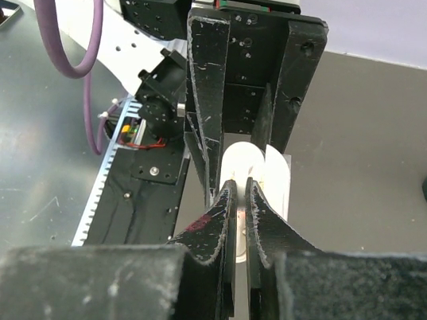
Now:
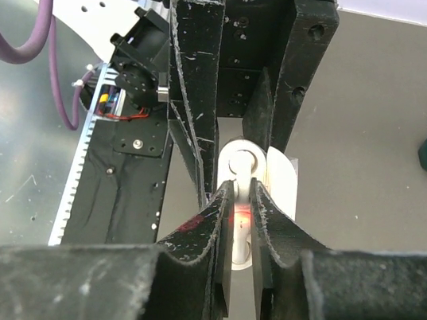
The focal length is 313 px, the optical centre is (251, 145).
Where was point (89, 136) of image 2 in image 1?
[110, 163]
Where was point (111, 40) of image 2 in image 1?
[139, 76]
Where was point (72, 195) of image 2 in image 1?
[91, 217]
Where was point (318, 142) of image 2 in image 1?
[324, 175]
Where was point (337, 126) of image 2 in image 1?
[342, 160]
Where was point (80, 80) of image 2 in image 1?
[106, 112]
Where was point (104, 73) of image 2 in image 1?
[127, 107]
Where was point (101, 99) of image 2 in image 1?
[123, 130]
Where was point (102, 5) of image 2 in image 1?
[133, 45]
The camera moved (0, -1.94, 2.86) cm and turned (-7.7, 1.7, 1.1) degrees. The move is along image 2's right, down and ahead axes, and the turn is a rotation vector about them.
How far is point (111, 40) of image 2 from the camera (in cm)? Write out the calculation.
Same point in image 1: (139, 76)
Lens distortion: small
Without the rotation = (139, 76) rotated by (7.7, -1.7, -1.1) degrees = (122, 32)
Parallax in x = 122 − 111 = 11 px
Pixels from centre = 122 − 251 = -129 px
Depth = (focal length × move right − pixels from centre × move ahead) ÷ parallax = (313 × 0 − (-129) × 2.86) ÷ 11 = (0 − (-368.94)) ÷ 11 = 368.94 ÷ 11 = 33.5 cm
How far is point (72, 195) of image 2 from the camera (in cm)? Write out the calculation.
Same point in image 1: (91, 217)
Lens distortion: small
Without the rotation = (91, 217) rotated by (7.7, -1.7, -1.1) degrees = (84, 178)
Parallax in y = 178 − 195 = -17 px
Pixels from centre = 178 − 145 = 33 px
Depth = (focal length × move down − pixels from centre × move ahead) ÷ parallax = (313 × (-1.94) − 33 × 2.86) ÷ (-17) = (-607.22 − 94.38) ÷ (-17) = -701.6 ÷ (-17) = 41.3 cm
